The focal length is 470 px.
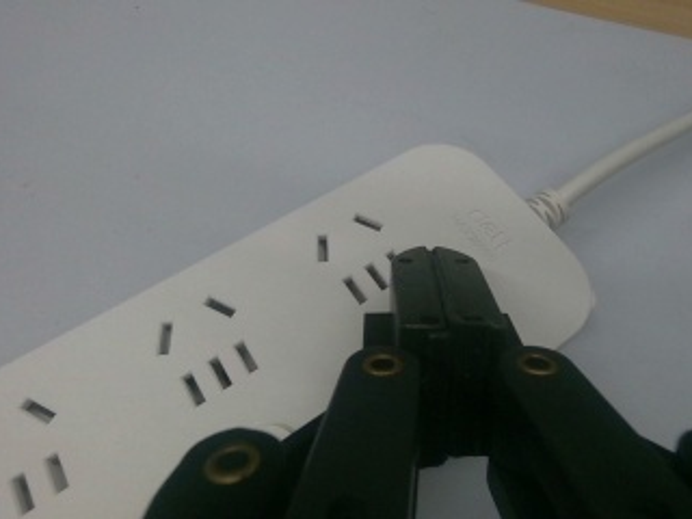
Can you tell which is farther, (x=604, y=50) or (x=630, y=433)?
(x=604, y=50)

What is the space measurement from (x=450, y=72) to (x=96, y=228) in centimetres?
14.5

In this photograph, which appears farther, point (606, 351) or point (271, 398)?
point (606, 351)

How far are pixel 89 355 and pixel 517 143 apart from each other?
15.3cm

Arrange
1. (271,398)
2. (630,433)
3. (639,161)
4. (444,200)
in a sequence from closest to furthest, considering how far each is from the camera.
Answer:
(630,433) → (271,398) → (444,200) → (639,161)

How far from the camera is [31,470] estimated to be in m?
0.097

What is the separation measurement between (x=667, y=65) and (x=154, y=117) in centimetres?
21.2

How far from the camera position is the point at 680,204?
15.9 centimetres

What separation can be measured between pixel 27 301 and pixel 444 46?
18.0 centimetres

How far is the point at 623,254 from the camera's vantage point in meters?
0.151

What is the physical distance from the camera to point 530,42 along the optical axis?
0.199m

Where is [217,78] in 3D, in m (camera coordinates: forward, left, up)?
(0.192, 0.051, 0.072)

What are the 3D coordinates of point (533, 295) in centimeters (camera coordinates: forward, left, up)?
(11.1, -4.5, -0.9)

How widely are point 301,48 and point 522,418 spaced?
18.2 centimetres

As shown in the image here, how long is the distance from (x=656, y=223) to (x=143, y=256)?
0.173 meters

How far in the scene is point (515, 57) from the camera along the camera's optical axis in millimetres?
195

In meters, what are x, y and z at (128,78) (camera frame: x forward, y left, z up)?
(0.193, 0.087, 0.072)

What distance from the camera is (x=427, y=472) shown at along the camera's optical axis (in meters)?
0.112

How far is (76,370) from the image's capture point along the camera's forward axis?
0.350ft

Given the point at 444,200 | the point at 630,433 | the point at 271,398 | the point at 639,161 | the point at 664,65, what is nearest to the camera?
the point at 630,433

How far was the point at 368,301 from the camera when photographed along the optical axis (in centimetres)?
11.1

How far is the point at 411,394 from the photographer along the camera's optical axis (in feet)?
0.213

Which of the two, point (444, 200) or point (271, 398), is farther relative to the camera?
point (444, 200)
